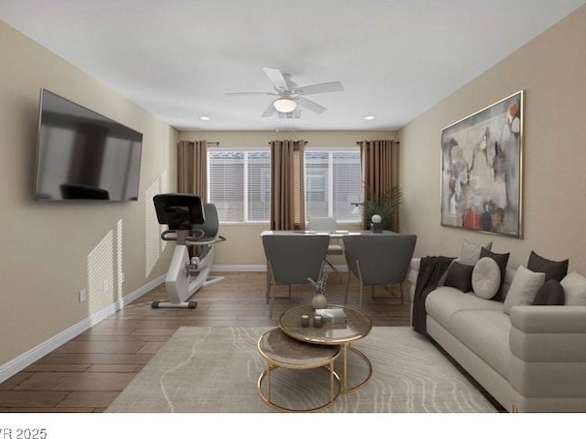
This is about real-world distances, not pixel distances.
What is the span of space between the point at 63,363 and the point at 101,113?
8.30ft

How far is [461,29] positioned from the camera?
2436mm

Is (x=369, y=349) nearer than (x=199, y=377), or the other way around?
(x=199, y=377)

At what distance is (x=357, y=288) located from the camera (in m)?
4.74

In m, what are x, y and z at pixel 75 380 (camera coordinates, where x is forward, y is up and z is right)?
(2.21, -1.15, -1.56)

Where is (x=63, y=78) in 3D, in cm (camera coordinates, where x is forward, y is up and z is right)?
(286, 130, -212)

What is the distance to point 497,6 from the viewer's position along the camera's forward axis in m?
2.15

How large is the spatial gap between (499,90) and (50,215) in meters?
4.26

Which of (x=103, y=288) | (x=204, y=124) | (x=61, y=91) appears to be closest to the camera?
(x=61, y=91)

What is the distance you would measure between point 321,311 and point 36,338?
233 centimetres

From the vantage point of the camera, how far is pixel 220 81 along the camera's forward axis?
11.4 feet

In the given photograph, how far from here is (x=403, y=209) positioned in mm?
5634

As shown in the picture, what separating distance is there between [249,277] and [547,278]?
4173 mm

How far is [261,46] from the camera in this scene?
2682 mm

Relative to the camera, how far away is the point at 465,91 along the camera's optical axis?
357 centimetres

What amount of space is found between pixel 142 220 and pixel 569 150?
469 cm

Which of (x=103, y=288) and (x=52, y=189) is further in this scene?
(x=103, y=288)

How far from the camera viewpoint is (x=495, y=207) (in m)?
3.04

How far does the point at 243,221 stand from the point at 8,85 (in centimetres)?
404

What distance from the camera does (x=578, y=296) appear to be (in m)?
1.82

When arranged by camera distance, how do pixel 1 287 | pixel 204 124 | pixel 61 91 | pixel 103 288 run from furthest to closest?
pixel 204 124 > pixel 103 288 > pixel 61 91 > pixel 1 287

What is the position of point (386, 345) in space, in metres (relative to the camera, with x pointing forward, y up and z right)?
(2.77, -1.12, 0.83)
